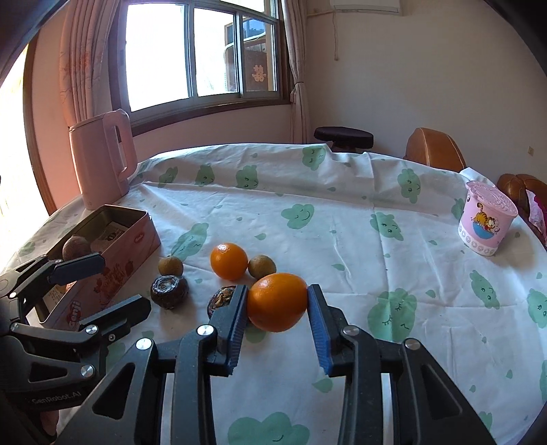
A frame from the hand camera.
Please tell me the depth of point <231, 113> as seen from the camera.
(A) 72.5 centimeters
(B) 286.4 centimeters
(C) 144.1 centimeters
(C)
What's the range from the camera to the pink plastic kettle at pixel <103, 157>?
(A) 32.3 centimeters
(B) 20.5 centimeters
(C) 13.0 centimeters
(D) 8.3 centimeters
(A)
Is point <171, 292> more than 30 centimeters from where the picture was taken?
(A) Yes
(B) No
(B)
Assess if the round orange fruit at pixel <277, 301> is at a larger distance from the camera than the pink rectangular metal tin at pixel <133, 236>.
(A) Yes
(B) No
(B)
Where along the depth axis is point <429, 250>, counting from the camera?
(A) 21.8 centimeters
(B) 12.1 centimeters
(A)
Check whether the distance from the camera to point <432, 108> exceeds 300 centimeters.
(A) Yes
(B) No
(B)
